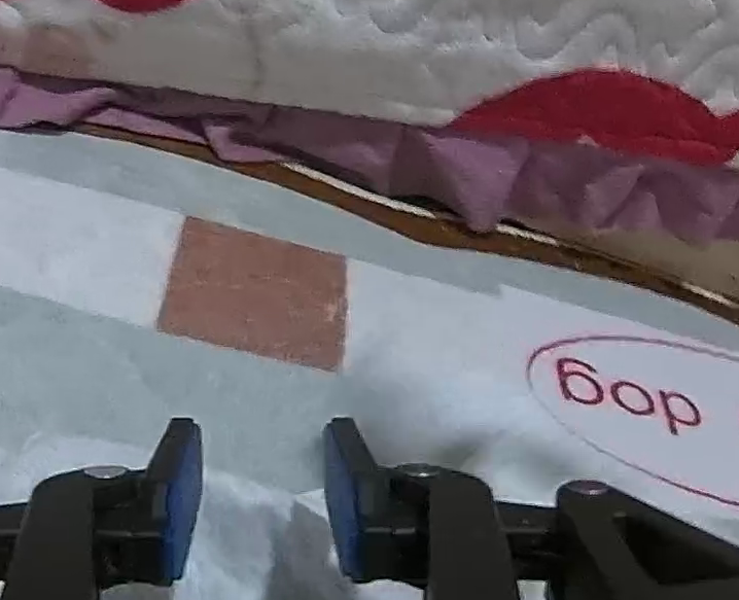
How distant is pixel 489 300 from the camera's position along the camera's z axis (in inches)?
13.46

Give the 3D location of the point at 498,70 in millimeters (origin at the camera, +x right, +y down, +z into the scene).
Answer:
(59, -100, 327)

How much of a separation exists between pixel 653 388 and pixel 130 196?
0.817ft

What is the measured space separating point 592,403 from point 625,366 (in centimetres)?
3.8

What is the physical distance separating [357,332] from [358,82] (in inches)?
4.47

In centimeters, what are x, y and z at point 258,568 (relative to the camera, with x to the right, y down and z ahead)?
(-2.9, 7.6, 20.4)

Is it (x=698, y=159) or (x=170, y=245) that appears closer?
(x=170, y=245)

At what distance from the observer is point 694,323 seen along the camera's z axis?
39.4 centimetres

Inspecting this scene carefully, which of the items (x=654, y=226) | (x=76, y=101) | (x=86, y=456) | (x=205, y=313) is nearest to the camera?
(x=86, y=456)

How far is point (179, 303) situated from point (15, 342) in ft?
0.207

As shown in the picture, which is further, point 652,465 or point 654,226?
point 654,226

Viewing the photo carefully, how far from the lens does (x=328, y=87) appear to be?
1.090 feet

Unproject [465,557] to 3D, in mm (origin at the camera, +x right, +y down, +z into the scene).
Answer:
(11, 29, 83)

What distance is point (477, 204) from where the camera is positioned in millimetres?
366

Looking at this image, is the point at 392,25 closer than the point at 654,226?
Yes

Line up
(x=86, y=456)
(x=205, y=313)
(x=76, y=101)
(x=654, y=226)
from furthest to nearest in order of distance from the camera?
(x=654, y=226), (x=76, y=101), (x=205, y=313), (x=86, y=456)

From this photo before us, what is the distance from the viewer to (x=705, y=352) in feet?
1.243

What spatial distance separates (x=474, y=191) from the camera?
0.364 metres

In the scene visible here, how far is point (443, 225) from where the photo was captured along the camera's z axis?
1.212 feet

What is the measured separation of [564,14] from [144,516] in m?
0.287

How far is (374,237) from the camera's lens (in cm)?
34.4

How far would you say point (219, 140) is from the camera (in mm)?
345

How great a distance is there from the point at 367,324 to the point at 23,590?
9.35 inches
